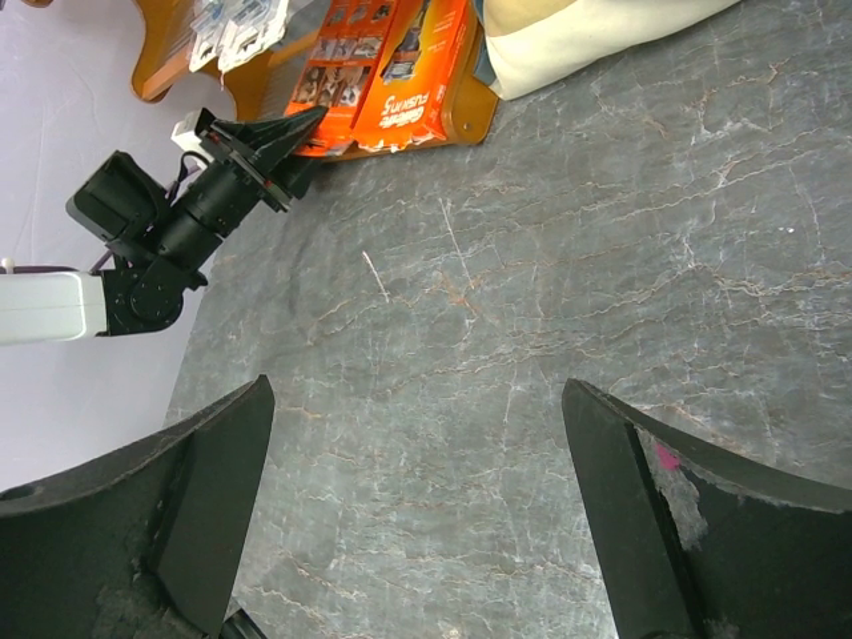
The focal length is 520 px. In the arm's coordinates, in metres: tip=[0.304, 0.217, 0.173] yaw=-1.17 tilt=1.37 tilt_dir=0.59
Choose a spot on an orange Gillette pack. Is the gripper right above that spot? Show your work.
Orange Gillette pack: pixel (341, 67)
Spot straight below the gripper: (641, 459)
Gap right in the image ≈ -0.190 m
Gap up in the image ≈ 0.379 m
Image right, in the arm's axes = (cos(yaw), sin(yaw)) = (cos(-1.17), sin(-1.17)) = (0.390, -0.921)
Image up, in the arm's axes = (-sin(yaw), cos(yaw)) = (0.921, 0.390)
Move = gap right × image right + gap up × image up = -0.190 × (0.390, -0.921) + 0.379 × (0.921, 0.390) = (0.275, 0.323) m
Target = tip + move = (0.304, 0.217) + (0.275, 0.323) = (0.579, 0.540) m
Distance to move = √(0.275² + 0.323²) = 0.424 m
Lined up (within 0.02 m)? 0.424 ≥ 0.02, so no
